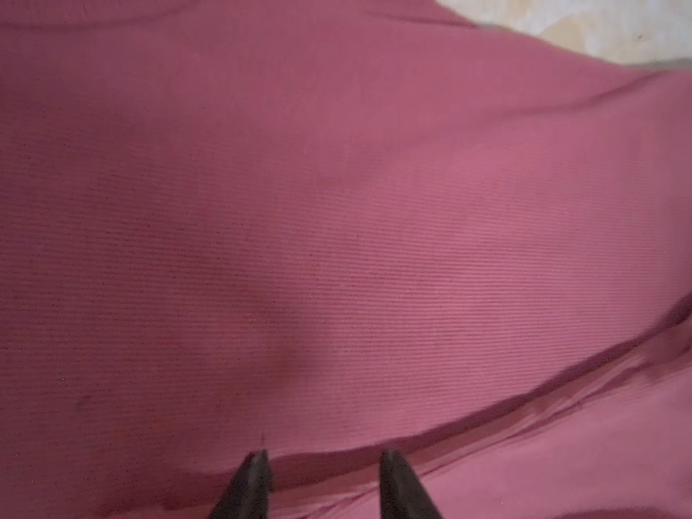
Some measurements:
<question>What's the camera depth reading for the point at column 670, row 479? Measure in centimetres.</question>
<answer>18.6</answer>
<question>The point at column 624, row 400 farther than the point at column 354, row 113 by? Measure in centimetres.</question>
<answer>3.6</answer>
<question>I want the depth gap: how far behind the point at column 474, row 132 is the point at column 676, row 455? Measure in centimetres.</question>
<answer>3.3</answer>
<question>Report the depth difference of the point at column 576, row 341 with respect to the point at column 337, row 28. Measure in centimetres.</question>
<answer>3.7</answer>
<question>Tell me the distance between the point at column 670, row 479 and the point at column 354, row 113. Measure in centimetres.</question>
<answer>22.8</answer>
